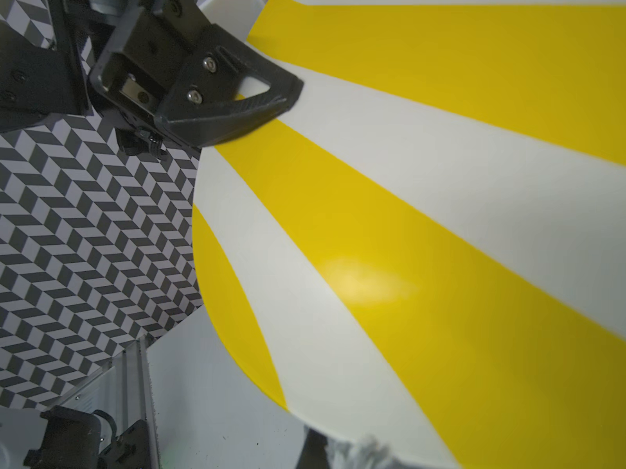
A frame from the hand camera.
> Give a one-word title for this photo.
Stripes
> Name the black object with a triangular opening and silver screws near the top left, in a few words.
A robot gripper finger
> Camera-to-point at pixel (x=360, y=451) range, in metres? Return JSON.
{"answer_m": 0.061}
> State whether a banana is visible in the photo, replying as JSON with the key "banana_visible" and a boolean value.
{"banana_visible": false}
